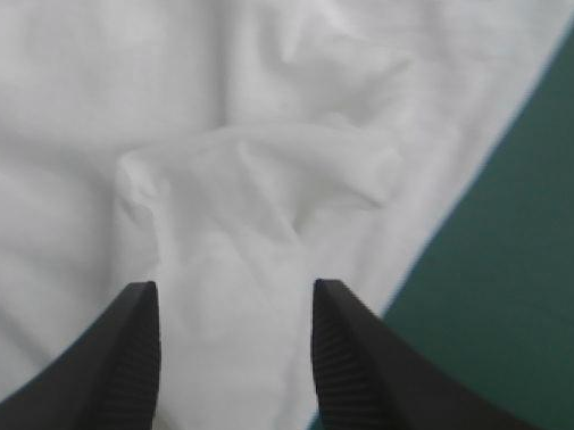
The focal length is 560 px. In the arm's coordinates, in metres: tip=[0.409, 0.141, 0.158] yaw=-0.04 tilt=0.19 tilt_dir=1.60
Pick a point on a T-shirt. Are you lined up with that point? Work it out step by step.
T-shirt: pixel (235, 189)
Going straight down, the gripper lands at: (229, 226)
Error right in the image ≈ 0.002 m
Error up in the image ≈ 0.014 m
Image right, in the arm's axes = (cos(yaw), sin(yaw)) = (cos(-0.04), sin(-0.04)) = (0.999, -0.040)
Image up, in the arm's axes = (-sin(yaw), cos(yaw)) = (0.040, 0.999)
Move = error right × image right + error up × image up = 0.002 × (0.999, -0.040) + 0.014 × (0.040, 0.999) = (0.003, 0.014) m
Goal = tip + move = (0.409, 0.141) + (0.003, 0.014) = (0.412, 0.155) m
Length of the move = √(0.003² + 0.014²) = 0.014 m
Lined up (within 0.02 m)? 0.014 < 0.02, so yes
